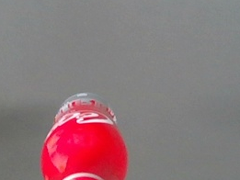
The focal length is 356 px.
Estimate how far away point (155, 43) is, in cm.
58.5
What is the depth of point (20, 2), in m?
0.564
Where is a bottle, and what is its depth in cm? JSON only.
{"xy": [83, 152], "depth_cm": 16.6}
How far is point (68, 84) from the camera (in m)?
0.596
